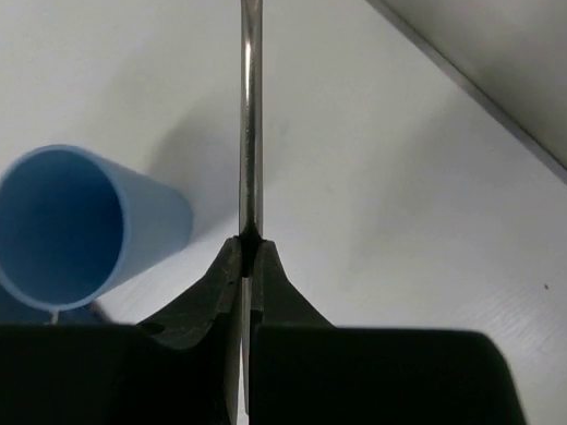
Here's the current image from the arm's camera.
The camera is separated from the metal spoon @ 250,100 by 12.9 cm.
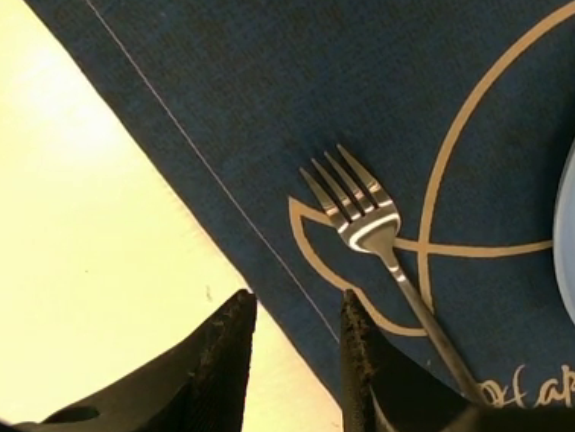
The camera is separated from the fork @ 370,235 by 25.7 cm.
